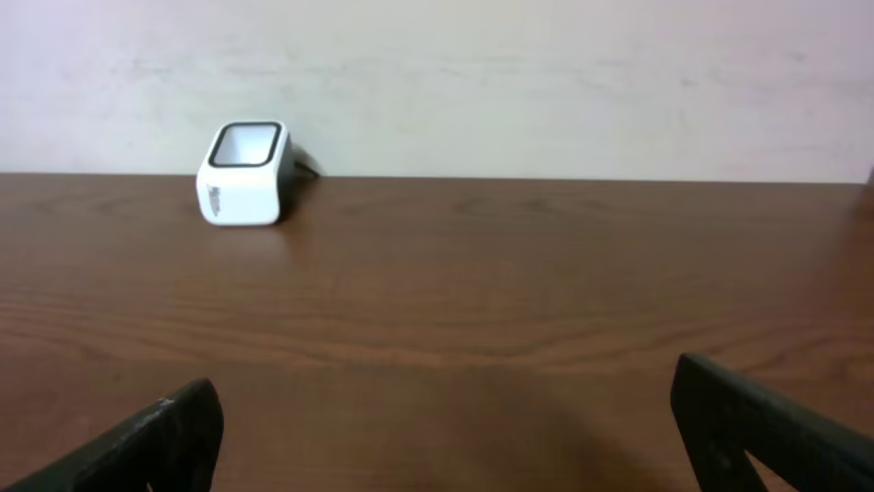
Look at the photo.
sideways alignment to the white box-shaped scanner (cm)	left: 20.4
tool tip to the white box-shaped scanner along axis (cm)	39.7
